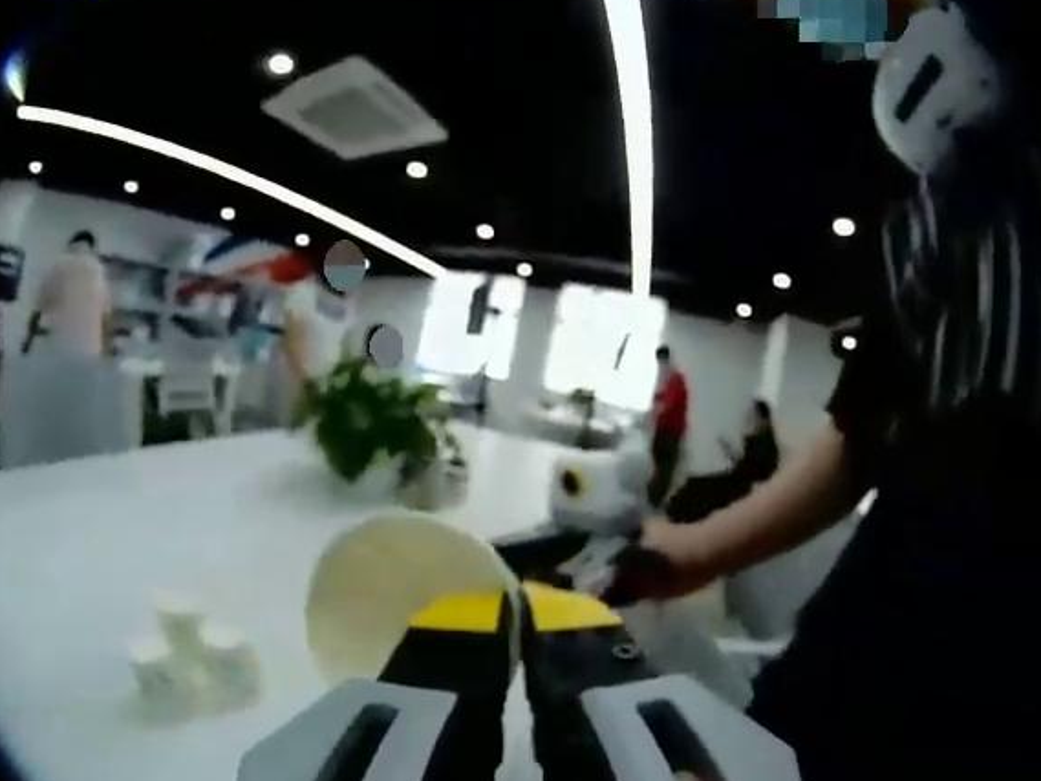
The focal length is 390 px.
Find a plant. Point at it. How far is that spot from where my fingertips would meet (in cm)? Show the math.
Where the fingertips would meet: at (497, 572), depth ≈ 12.4 cm
Plant: at (368, 416), depth ≈ 78.5 cm
Forward = object depth − fingertip depth = 78.5 − 12.4 = 66.1 cm
Right of the fingertips ≈ -28.4 cm
Down from the fingertips ≈ -6.3 cm
Total distance = √(forward² + right² + down²) = √(66.1² + (-28.4)² + (-6.3)²) = 72.2 cm
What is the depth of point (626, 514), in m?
0.295
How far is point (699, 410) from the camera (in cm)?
484.9
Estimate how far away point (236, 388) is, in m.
2.452
